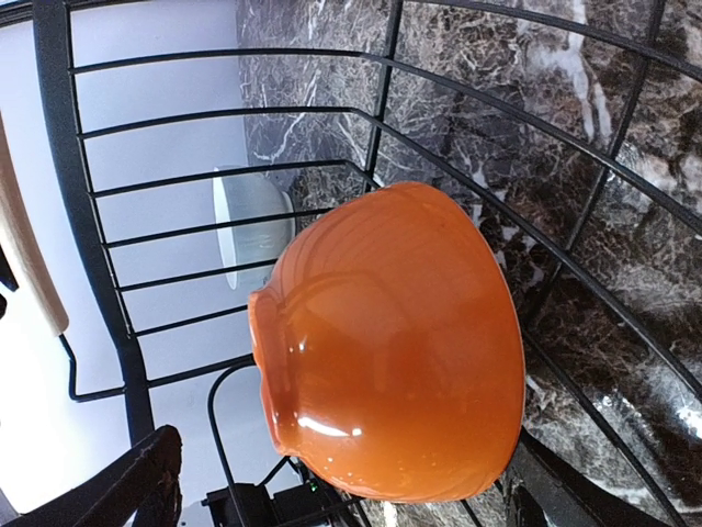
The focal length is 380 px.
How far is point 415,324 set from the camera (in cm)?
8.1

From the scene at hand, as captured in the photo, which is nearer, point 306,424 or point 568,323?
point 306,424

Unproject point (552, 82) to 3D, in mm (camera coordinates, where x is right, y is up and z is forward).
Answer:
(65, 56, 94)

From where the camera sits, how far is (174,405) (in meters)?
0.549

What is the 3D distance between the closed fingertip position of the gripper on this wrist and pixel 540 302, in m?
0.081

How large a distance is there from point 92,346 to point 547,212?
603 millimetres

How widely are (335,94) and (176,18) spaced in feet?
1.524

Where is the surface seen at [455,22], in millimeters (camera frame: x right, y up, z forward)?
(45, 95, 122)

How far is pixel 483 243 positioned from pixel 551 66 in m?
0.063

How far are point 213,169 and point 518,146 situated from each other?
0.506 m

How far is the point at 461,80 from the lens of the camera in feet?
0.422

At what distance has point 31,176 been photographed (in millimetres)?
419

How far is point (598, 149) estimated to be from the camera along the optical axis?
0.085 m

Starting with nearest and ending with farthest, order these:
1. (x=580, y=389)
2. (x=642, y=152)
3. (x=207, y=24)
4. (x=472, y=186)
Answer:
(x=642, y=152) < (x=580, y=389) < (x=472, y=186) < (x=207, y=24)

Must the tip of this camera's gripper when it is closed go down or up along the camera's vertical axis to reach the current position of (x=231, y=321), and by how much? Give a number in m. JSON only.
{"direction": "down", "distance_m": 0.038}

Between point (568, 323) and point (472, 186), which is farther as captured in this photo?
point (472, 186)

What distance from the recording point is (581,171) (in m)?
0.093

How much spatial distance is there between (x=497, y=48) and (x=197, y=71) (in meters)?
0.537

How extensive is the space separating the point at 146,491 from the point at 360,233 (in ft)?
0.281

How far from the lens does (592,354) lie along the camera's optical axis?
97 mm

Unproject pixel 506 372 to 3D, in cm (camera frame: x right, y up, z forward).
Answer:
(3.8, -2.5, 7.9)

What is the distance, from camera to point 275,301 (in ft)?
0.313

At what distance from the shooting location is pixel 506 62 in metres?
0.107

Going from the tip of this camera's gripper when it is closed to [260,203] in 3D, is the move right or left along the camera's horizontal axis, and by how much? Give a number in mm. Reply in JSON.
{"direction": "left", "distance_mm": 67}

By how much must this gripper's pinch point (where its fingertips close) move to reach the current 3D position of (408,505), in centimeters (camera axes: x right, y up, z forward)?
(4.8, -11.9, 13.2)

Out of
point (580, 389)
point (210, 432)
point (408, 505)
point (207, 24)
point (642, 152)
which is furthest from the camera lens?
point (210, 432)

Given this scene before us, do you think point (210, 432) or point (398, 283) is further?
point (210, 432)
